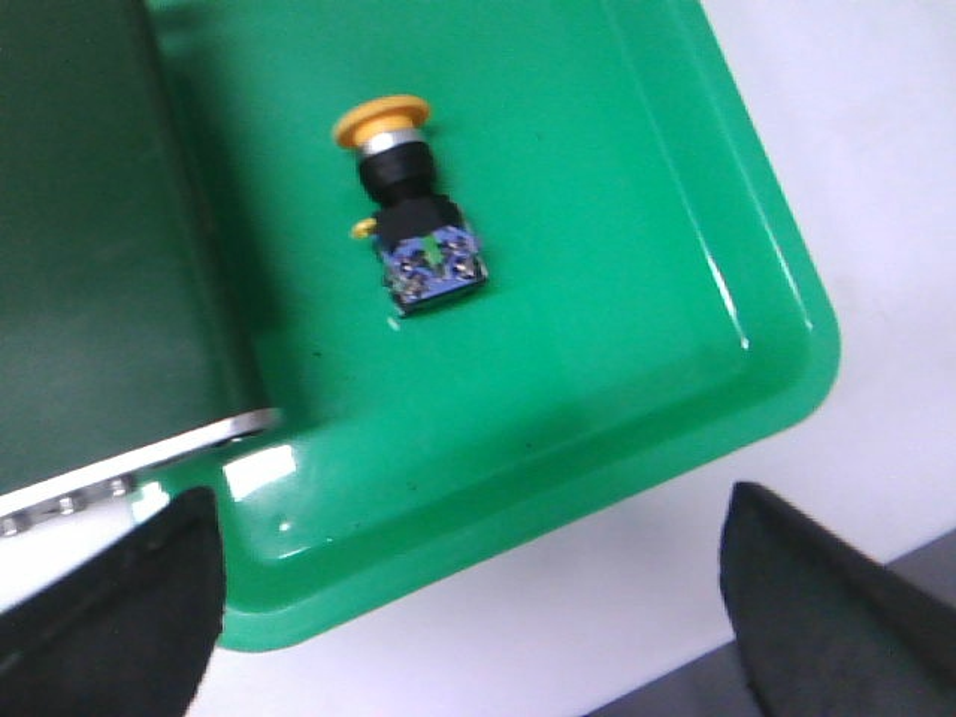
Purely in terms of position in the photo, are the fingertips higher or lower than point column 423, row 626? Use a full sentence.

The fingertips are higher in the photo.

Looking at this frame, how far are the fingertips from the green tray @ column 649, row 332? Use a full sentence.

The separation between the fingertips and the green tray measures 20.9 cm.

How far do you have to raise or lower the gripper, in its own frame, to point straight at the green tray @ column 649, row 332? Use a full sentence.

The up/down offset of the green tray @ column 649, row 332 from the tool axis, in gripper coordinates, is 3.4 cm down.

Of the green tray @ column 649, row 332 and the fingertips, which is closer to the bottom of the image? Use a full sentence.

The fingertips are nearer the bottom of the image than the green tray @ column 649, row 332.

